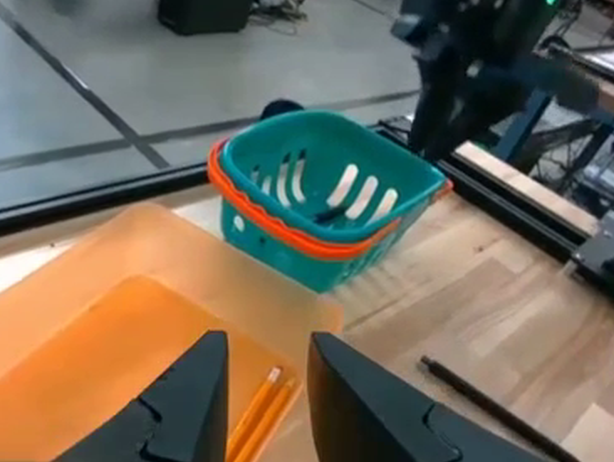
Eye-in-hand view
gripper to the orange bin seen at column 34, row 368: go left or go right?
Left.
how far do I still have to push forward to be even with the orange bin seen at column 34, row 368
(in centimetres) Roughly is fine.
23 centimetres.
